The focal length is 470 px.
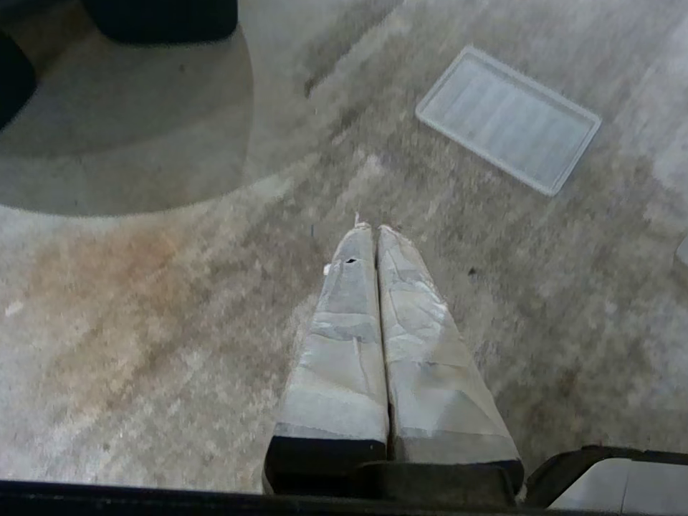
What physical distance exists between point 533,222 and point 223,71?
588 mm

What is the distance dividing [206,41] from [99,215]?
0.374 m

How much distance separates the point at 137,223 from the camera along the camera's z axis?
28.30 inches

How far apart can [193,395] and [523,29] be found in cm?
85.3

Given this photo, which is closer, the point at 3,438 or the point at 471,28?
the point at 3,438

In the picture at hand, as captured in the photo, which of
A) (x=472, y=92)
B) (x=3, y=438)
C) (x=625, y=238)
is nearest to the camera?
(x=3, y=438)

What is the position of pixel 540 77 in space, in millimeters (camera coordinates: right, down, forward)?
(347, -319, 837)

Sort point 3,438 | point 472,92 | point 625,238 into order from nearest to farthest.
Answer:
point 3,438 → point 625,238 → point 472,92

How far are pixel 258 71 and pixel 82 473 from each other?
686 millimetres

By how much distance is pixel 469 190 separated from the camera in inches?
29.75

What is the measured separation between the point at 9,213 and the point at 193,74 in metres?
0.380

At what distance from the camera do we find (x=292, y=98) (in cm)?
80.7

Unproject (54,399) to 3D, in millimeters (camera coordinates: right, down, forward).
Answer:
(-404, 197, 626)

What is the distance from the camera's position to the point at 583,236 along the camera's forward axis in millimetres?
734

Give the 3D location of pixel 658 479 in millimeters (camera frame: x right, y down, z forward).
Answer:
(262, 185, 391)

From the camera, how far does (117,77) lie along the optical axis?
812mm

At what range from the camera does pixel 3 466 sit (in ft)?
1.960

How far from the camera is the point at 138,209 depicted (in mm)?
726

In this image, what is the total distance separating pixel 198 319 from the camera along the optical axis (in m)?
0.670

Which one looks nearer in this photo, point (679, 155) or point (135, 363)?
point (135, 363)

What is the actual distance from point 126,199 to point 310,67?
0.391 m

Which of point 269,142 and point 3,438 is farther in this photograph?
point 269,142

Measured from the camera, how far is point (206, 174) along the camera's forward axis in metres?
0.752
